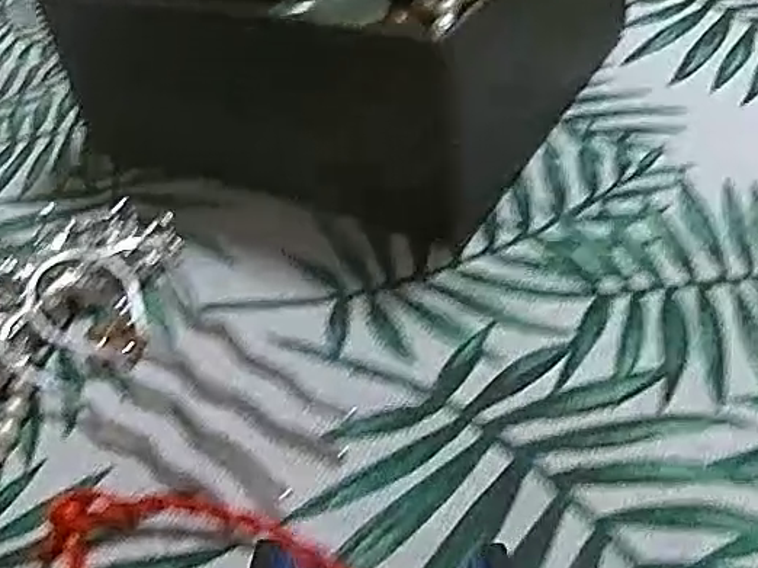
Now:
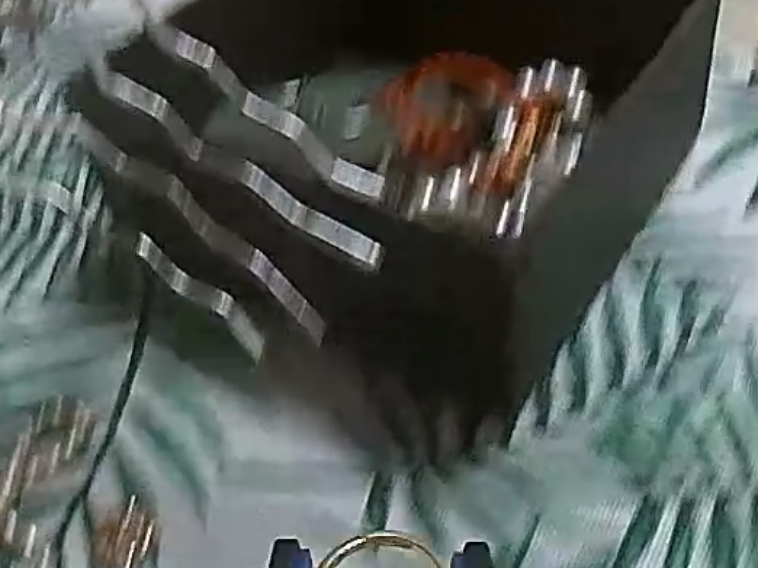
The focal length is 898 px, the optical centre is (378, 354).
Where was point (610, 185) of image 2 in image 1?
[537, 41]
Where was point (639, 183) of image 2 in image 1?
[567, 57]
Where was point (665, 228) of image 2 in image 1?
[596, 102]
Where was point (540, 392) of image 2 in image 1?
[487, 225]
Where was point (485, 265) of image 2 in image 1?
[423, 65]
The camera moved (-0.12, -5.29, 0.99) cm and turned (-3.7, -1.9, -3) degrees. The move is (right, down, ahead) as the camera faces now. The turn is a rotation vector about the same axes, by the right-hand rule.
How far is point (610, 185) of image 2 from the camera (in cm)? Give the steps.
In image 1: (537, 41)
Lens distortion: too large to triangulate
Depth ≈ 19.0 cm
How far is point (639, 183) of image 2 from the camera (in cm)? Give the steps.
In image 1: (567, 57)
Lens distortion: too large to triangulate
Depth ≈ 21.3 cm
